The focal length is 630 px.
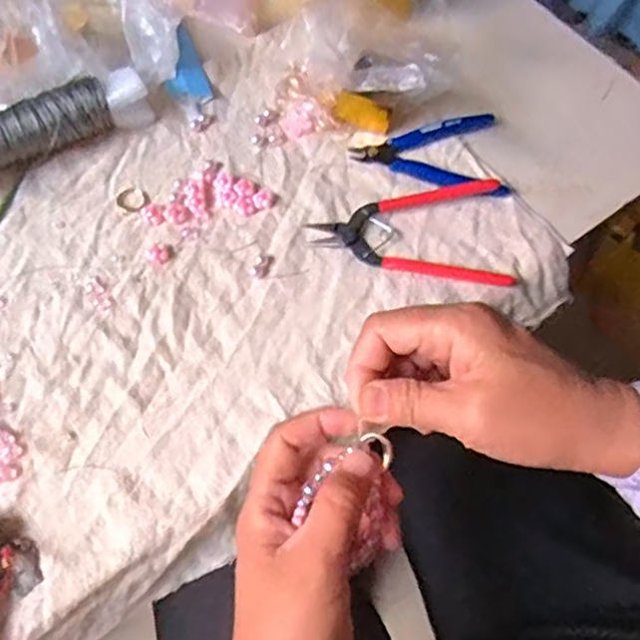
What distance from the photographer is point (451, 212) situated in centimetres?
47.6

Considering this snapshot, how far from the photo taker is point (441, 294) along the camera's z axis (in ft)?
1.448

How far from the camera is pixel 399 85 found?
0.412 meters

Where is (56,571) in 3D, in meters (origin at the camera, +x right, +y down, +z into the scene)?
(-0.150, 0.143, 0.361)

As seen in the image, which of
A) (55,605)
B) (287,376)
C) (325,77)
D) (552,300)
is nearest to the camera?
(55,605)

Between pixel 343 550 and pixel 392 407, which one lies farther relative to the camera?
pixel 392 407

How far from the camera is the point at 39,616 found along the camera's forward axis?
35.1cm

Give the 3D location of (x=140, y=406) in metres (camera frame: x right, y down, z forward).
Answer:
(-0.115, 0.055, 0.405)

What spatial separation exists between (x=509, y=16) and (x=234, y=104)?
0.270 meters

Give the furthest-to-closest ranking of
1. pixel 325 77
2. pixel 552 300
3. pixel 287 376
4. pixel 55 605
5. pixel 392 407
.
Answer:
1. pixel 325 77
2. pixel 552 300
3. pixel 287 376
4. pixel 55 605
5. pixel 392 407

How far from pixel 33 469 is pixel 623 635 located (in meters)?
0.369

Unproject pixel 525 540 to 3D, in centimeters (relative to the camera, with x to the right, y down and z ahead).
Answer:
(14.0, 15.0, 43.0)

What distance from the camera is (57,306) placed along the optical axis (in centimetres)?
43.3

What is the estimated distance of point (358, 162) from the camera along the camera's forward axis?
493 mm

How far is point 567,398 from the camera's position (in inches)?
10.99

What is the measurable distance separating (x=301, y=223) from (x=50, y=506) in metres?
0.250

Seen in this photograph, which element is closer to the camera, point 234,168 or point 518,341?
point 518,341

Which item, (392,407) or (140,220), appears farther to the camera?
(140,220)

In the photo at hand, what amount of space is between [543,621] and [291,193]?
34.0 cm

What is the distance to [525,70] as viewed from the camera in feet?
1.784

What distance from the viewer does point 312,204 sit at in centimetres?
47.3

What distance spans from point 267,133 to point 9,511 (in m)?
0.324

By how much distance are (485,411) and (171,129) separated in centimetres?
34.8
